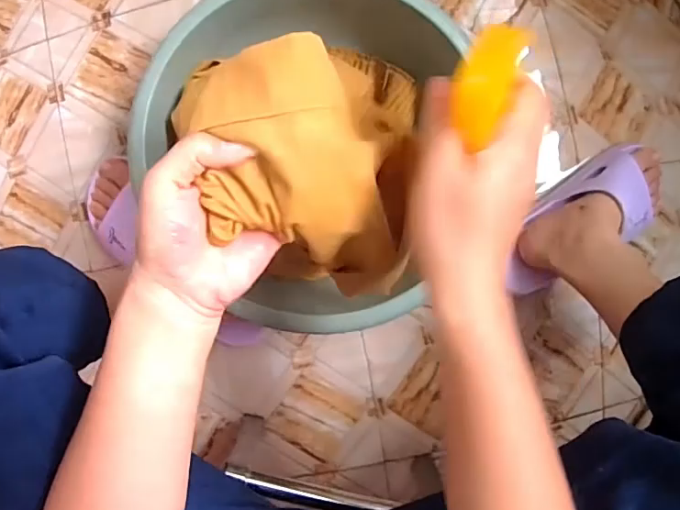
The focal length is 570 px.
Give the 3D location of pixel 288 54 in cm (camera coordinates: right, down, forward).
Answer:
(-2.5, -10.6, 28.3)

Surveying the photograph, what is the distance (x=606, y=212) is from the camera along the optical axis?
21.96 inches

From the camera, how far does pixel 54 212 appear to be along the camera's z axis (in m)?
0.619

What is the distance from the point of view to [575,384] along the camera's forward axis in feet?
2.228

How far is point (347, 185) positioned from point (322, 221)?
0.080ft

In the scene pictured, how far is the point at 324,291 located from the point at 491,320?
0.285 m

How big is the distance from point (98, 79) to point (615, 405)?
0.782 metres

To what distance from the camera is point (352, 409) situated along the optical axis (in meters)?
0.660

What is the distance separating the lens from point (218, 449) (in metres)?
0.652

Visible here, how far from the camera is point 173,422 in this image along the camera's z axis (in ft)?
0.995

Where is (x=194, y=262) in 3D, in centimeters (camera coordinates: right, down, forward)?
(-8.0, 0.4, 30.6)

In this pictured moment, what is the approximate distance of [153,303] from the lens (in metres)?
0.298

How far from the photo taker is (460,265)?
275 millimetres

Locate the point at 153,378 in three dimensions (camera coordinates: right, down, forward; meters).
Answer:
(-0.103, 0.068, 0.296)

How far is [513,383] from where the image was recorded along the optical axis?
29.2cm

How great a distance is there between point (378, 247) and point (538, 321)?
0.379m
